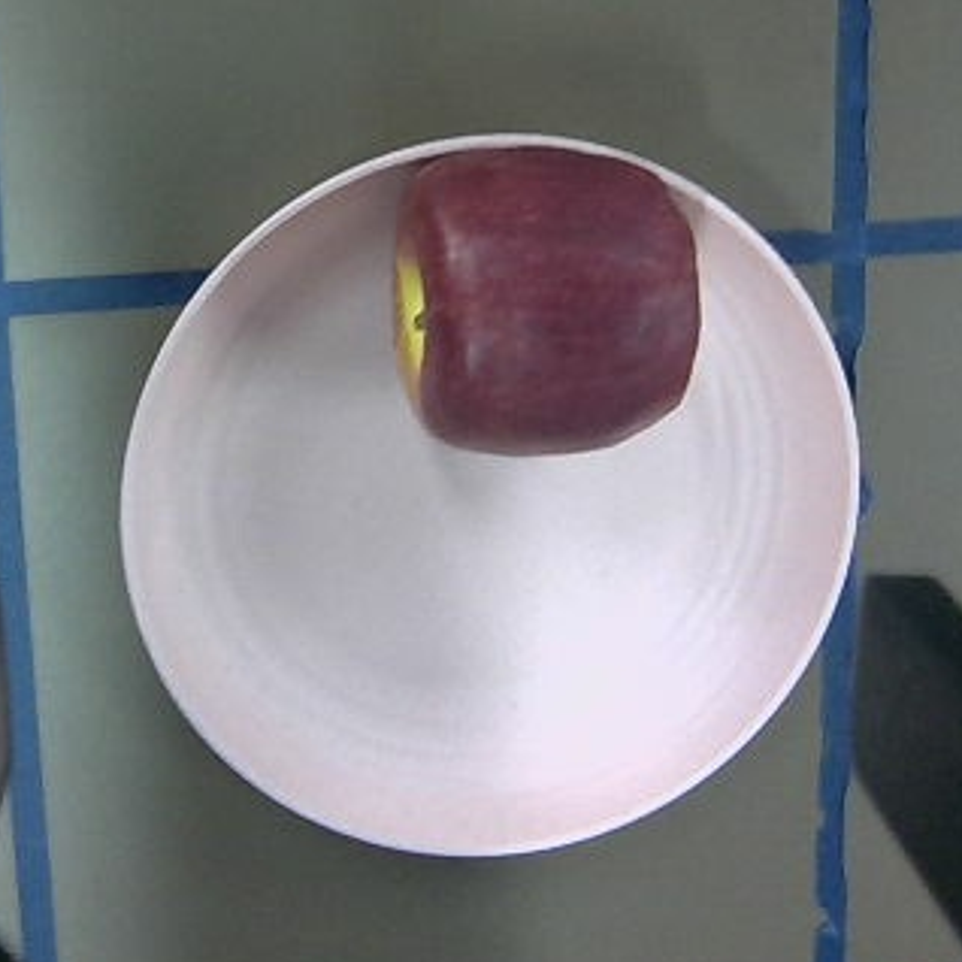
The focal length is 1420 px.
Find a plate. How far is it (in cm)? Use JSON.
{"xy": [464, 654], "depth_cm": 40.9}
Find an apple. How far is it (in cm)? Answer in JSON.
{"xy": [546, 261], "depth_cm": 32.1}
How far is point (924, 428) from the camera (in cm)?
41.1
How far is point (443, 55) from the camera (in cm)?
38.5
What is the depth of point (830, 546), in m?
0.388
